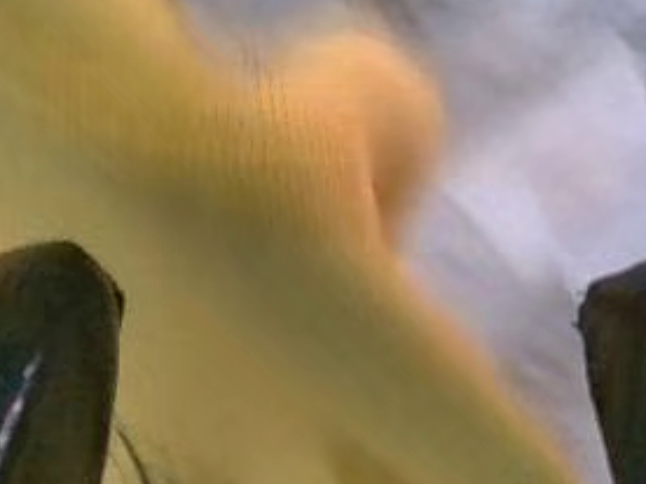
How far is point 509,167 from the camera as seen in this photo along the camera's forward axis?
38.91 inches

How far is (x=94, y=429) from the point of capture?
3.44 inches

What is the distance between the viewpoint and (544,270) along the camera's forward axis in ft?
3.070

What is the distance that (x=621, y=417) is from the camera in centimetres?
8.9

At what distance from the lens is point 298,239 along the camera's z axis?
11.2 centimetres

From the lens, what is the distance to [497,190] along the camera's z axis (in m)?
0.972
